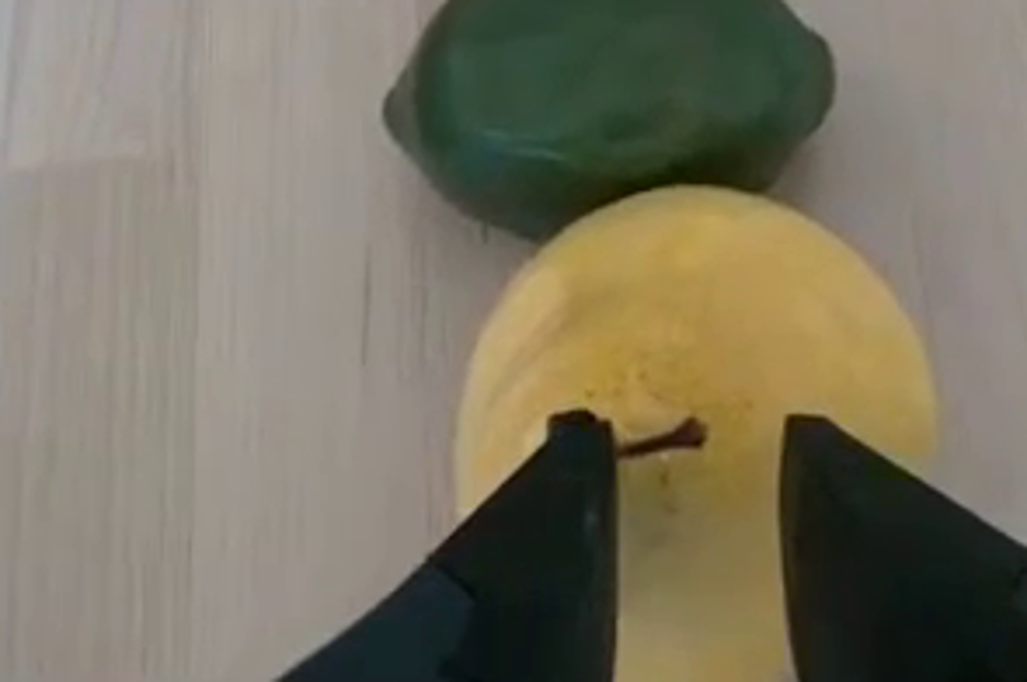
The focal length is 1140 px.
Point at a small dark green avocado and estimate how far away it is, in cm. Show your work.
Position in the image: (614, 74)
Edge pixels: (390, 132), (814, 36)
Size in pixels = sqrt((814 - 390)**2 + (132 - 36)**2) = 435 px
True size ~ 7.5 cm
Distance from the camera = focal length * true size / size in pixels = 1140 * 7.5 / 435 = 19.7 cm
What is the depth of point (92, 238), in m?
0.230
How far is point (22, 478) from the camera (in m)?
0.219
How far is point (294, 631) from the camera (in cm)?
20.2
